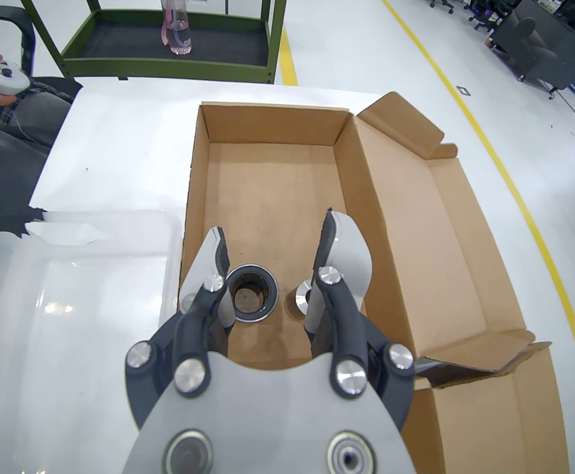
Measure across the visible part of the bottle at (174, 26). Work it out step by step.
Actual size: about 7.4 cm
Opposite edges: (166, 28), (189, 25)
Apparent size = sqrt((189 - 166)^2 + (28 - 25)^2) = 23 px
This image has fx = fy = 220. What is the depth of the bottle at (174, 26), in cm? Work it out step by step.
Depth = focal length * actual size / apparent size = 220 * 7.4 / 23 = 70.8 cm
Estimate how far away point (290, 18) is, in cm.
173.4
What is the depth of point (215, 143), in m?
0.337
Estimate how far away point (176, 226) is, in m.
0.181
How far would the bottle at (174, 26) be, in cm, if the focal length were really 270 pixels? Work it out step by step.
Depth = focal length * actual size / apparent size = 270 * 7.4 / 23 = 86.9 cm
